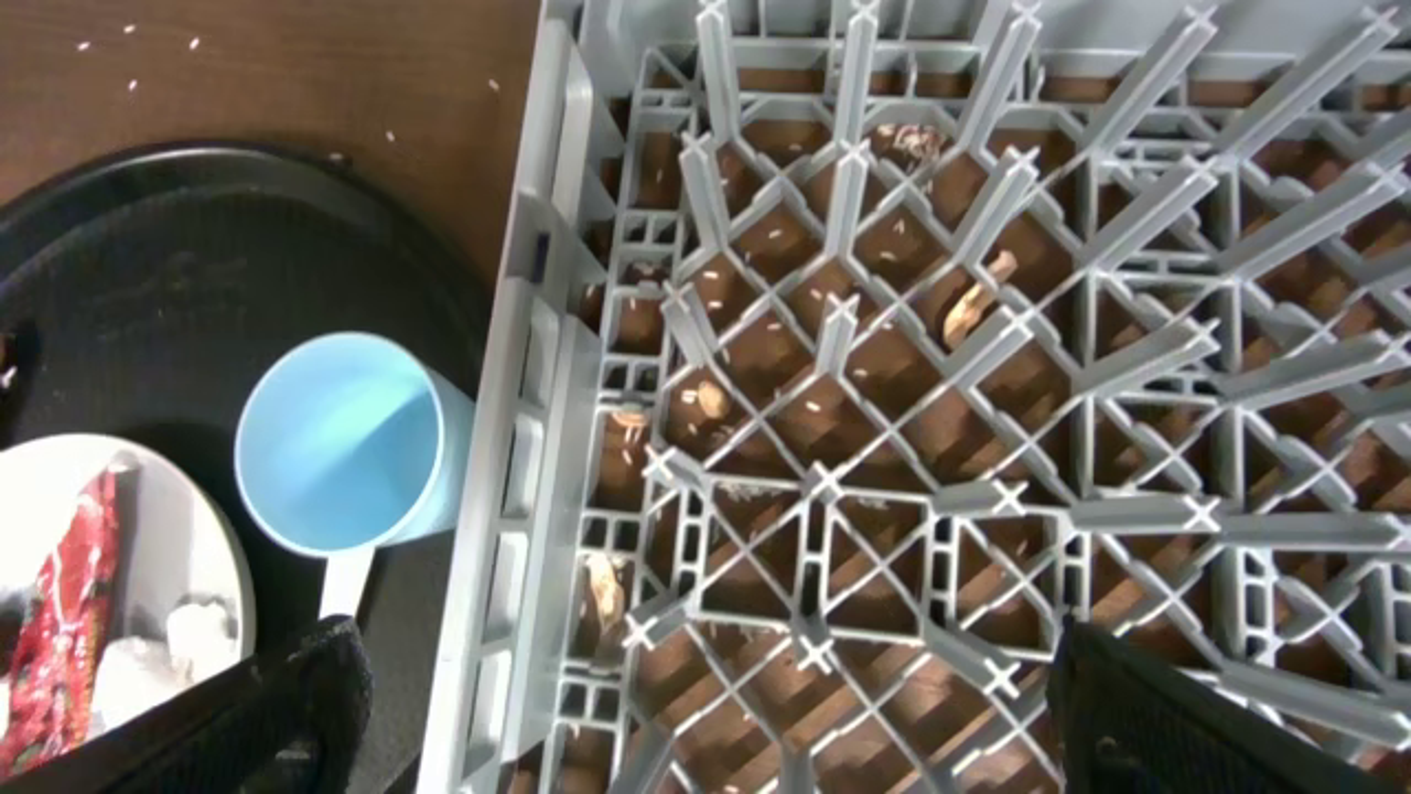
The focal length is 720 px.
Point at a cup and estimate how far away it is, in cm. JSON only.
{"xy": [356, 420], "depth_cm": 29.5}
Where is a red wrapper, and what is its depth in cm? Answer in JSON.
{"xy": [67, 625], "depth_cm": 31.5}
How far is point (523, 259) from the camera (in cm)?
24.3
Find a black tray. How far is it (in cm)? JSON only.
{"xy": [199, 252], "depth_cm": 36.1}
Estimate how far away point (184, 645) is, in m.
0.313
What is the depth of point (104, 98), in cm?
39.1
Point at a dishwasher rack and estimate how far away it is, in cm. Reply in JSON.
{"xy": [1182, 250], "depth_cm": 29.9}
